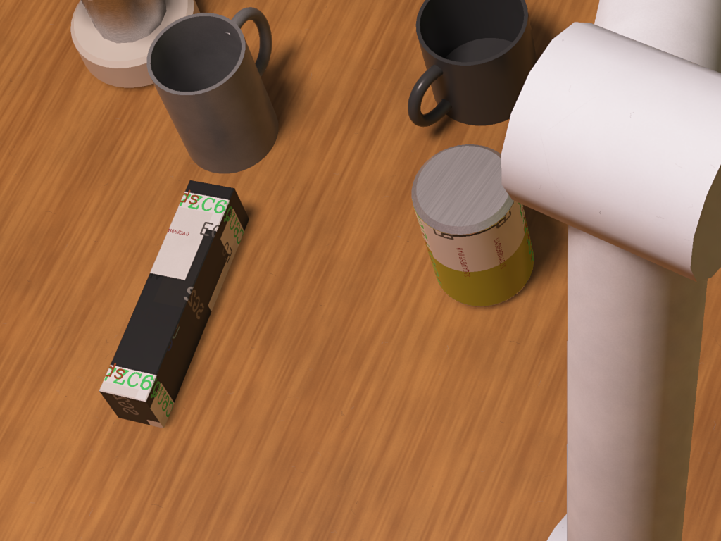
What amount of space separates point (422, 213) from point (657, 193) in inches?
20.80

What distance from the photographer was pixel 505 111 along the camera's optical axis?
4.468 ft

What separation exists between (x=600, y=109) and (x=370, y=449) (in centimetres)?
59.0

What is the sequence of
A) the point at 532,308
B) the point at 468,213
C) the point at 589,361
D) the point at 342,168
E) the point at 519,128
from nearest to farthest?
the point at 519,128 → the point at 589,361 → the point at 468,213 → the point at 532,308 → the point at 342,168

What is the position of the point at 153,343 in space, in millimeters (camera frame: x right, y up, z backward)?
(-150, -53, -1276)

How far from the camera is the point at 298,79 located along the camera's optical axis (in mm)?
1431

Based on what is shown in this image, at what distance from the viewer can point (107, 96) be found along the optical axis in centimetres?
146.2

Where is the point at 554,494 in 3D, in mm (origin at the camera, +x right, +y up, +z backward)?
(133, -153, -1206)

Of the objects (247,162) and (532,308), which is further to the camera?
(247,162)

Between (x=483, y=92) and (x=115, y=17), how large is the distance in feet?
1.01

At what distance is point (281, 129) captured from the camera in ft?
4.62

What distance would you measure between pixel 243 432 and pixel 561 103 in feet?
2.04

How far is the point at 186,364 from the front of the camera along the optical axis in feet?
4.29

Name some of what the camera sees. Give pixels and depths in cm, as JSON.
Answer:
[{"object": "box", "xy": [175, 304], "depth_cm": 129.0}]

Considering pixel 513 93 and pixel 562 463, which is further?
pixel 513 93

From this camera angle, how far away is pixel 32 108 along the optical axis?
1472mm

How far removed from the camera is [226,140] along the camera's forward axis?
136.0 cm

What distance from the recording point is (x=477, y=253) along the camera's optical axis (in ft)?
4.01
